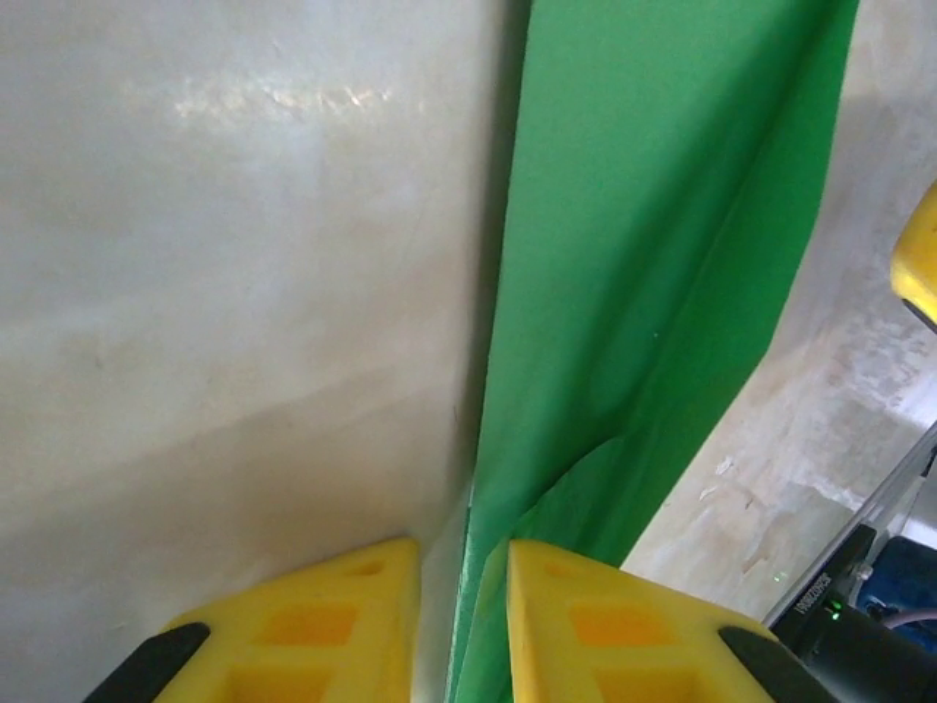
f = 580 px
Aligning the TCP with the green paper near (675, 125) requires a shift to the right.
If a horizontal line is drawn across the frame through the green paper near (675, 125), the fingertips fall below it.
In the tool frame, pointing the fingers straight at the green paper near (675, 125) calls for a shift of 0.035 meters right and 0.065 meters up.
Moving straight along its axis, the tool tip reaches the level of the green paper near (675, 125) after 0.034 meters.
